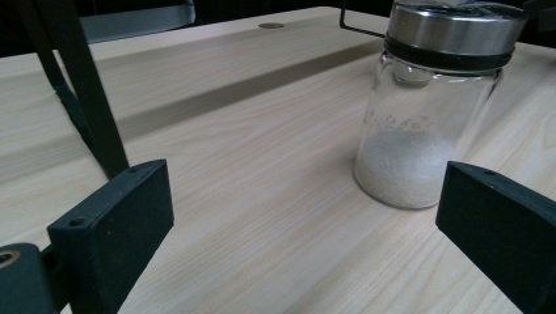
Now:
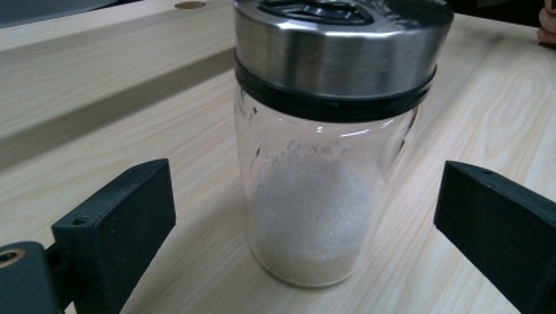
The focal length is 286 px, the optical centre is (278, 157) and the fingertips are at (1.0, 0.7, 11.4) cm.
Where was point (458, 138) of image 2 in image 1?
[517, 133]
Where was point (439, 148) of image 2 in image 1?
[501, 139]
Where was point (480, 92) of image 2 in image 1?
[538, 103]
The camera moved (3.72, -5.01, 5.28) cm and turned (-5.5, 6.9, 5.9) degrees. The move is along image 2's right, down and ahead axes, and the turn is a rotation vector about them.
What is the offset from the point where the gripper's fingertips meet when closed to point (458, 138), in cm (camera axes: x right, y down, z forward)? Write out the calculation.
Same point in image 1: (517, 133)
Lens distortion: small
With the camera's turn undone = (517, 133) rotated by (5.5, -6.9, -5.9) degrees = (462, 87)
Parallax in y = 87 - 138 = -51 px
Pixels from centre = 87 - 157 = -70 px
Depth = (focal length × move down - pixels from centre × move ahead) / parallax = (286 × (-5.01) - (-70) × 5.28) / (-51) = (-1432.86 - (-369.6)) / (-51) = -1063.26 / (-51) = 20.8 cm
Right of the camera = (x - centre x) × depth / focal length = (458 - 278) × 20.8 / 286 = 13.1 cm
Down from the camera = (y - centre y) × depth / focal length = (138 - 157) × 20.8 / 286 = -1.4 cm
From the fingertips = (right, down, depth) - fingertips = (13.1, -1.4, 20.8) - (1.0, 0.7, 11.4) = (12.1, -2.1, 9.4) cm
Is that point where the fingertips would close? no
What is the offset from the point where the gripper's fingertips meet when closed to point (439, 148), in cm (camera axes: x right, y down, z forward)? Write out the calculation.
Same point in image 1: (501, 139)
Lens distortion: small
With the camera's turn undone = (501, 139) rotated by (5.5, -6.9, -5.9) degrees = (449, 94)
Parallax in y = 94 - 148 = -54 px
Pixels from centre = 94 - 157 = -63 px
Depth = (focal length × move down - pixels from centre × move ahead) / parallax = (286 × (-5.01) - (-63) × 5.28) / (-54) = (-1432.86 - (-332.64)) / (-54) = -1100.22 / (-54) = 20.4 cm
Right of the camera = (x - centre x) × depth / focal length = (439 - 278) × 20.4 / 286 = 11.5 cm
Down from the camera = (y - centre y) × depth / focal length = (148 - 157) × 20.4 / 286 = -0.6 cm
From the fingertips = (right, down, depth) - fingertips = (11.5, -0.6, 20.4) - (1.0, 0.7, 11.4) = (10.5, -1.3, 9.0) cm
Is that point where the fingertips would close? no
